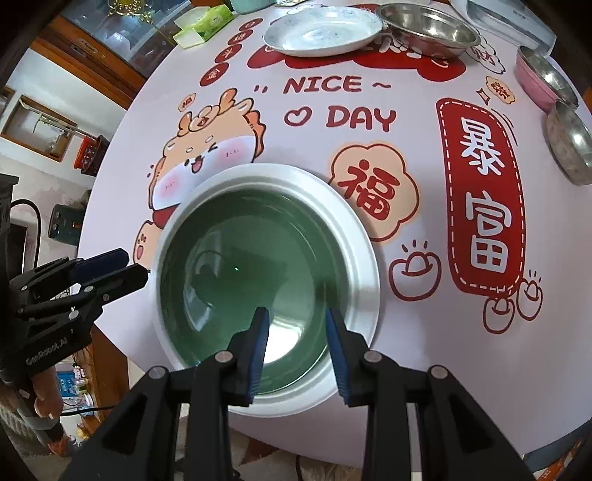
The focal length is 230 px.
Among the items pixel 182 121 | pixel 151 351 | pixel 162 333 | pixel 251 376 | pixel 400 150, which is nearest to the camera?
pixel 251 376

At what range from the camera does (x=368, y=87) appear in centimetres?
19.1

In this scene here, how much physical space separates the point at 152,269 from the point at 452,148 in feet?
1.09

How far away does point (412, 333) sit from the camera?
15.3 centimetres

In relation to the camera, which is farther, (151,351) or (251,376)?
(151,351)

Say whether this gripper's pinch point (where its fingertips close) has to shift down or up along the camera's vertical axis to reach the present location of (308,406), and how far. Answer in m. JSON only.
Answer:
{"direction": "down", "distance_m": 0.083}

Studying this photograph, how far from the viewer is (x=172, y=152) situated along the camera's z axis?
10.12 inches

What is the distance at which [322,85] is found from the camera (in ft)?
0.68

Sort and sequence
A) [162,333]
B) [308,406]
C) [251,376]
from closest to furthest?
[251,376], [308,406], [162,333]

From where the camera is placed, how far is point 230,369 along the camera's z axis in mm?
68

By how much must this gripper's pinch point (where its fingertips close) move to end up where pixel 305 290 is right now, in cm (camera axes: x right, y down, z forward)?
(0.5, -0.9, 4.6)

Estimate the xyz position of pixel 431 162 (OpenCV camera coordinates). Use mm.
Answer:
(121, -82, 165)

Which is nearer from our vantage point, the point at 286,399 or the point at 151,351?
the point at 286,399

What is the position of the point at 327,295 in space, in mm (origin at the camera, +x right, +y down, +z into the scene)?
(23, 30, 167)

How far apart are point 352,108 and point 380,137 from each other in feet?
0.15

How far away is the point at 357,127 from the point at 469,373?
24.8 cm

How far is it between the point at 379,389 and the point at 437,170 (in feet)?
0.61

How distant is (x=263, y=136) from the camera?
215 mm

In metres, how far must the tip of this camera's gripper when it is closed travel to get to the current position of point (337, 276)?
0.05

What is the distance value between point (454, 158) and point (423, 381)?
19.4 centimetres

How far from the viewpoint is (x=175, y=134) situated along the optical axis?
0.863 ft

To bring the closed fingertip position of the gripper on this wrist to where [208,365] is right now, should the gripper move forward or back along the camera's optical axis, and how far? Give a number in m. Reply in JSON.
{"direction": "back", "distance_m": 0.063}

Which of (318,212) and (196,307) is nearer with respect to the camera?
(318,212)

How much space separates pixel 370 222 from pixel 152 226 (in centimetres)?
25.4

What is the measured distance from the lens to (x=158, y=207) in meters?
0.25

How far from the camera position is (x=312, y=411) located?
16.5cm

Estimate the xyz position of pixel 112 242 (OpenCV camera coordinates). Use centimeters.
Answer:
(-29.8, -2.0, 27.6)
